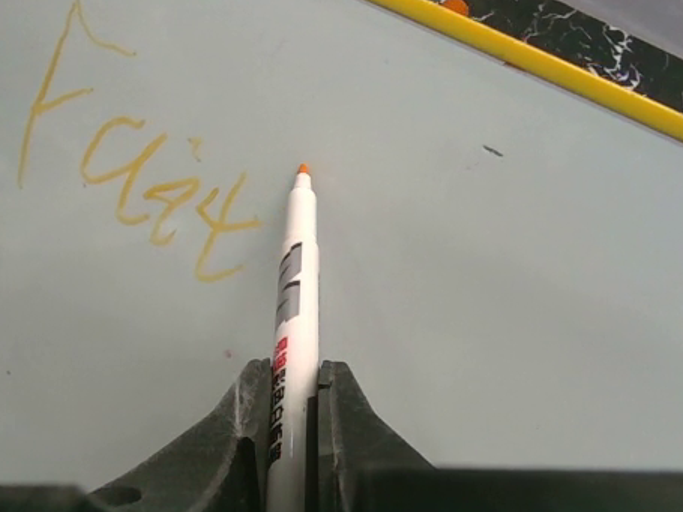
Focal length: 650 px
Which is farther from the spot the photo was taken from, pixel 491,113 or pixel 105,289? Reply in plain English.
Of pixel 491,113 and pixel 105,289, the more remote from the camera is pixel 105,289.
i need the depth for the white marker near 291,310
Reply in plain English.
The range from the camera to the white marker near 291,310 is 151 millimetres.
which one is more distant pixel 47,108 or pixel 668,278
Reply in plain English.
Depth comparison of pixel 47,108 and pixel 668,278: the farther is pixel 47,108.
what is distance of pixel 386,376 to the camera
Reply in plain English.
From the lens, pixel 386,376 is about 196 millimetres away.
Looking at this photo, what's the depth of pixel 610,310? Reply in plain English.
From where the picture was taken, pixel 610,310 is about 176 millimetres away.
